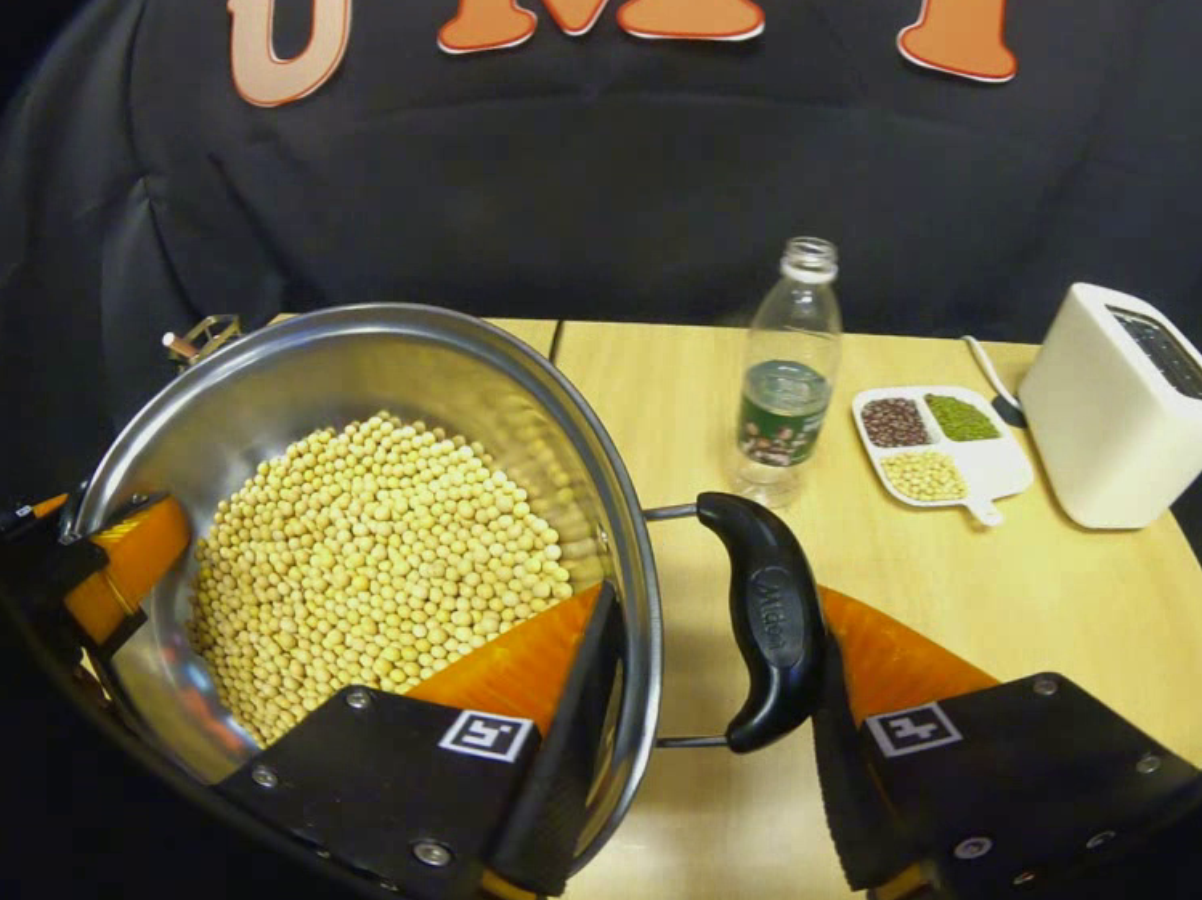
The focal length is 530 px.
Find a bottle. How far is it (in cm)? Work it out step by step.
Pixel: (791, 339)
Endpoints: (744, 365), (833, 379)
Size in the image = √((833 − 744)² + (379 − 365)²) = 90 px
Physical size ≈ 5.4 cm
Depth = focal length × physical size ÷ size in the image = 530 × 5.4 ÷ 90 = 31.8 cm
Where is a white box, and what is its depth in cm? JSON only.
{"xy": [1127, 435], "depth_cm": 29.6}
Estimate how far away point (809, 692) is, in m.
0.102
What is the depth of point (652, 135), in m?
0.507
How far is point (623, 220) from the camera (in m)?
0.580
